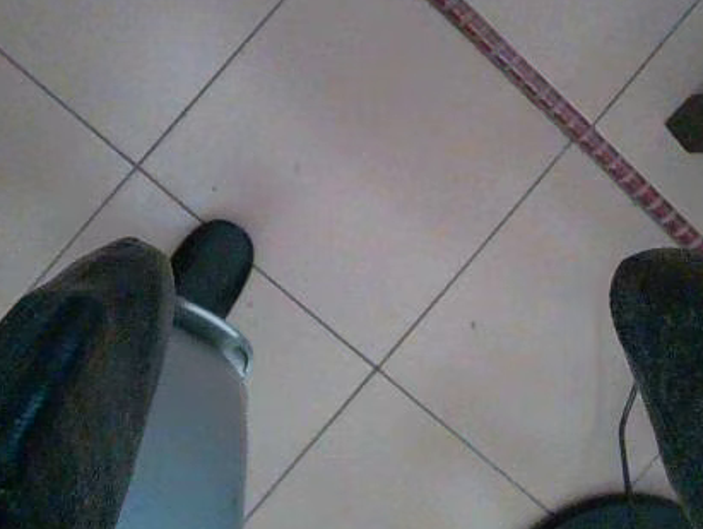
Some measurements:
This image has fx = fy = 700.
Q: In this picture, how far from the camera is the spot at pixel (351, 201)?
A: 64.3 cm.
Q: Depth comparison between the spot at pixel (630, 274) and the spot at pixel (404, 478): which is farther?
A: The spot at pixel (404, 478).
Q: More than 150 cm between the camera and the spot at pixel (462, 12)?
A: No.
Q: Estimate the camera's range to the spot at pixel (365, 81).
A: 62.3 cm.
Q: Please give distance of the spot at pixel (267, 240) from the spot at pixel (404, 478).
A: 27.4 cm.
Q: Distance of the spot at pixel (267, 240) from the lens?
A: 63.9 cm.
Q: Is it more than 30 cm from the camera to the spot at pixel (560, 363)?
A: Yes.
